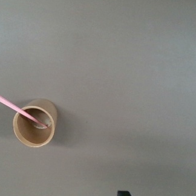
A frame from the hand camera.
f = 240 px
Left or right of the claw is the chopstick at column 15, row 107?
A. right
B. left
B. left

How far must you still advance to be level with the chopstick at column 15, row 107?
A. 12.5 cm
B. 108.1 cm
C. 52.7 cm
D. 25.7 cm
D. 25.7 cm

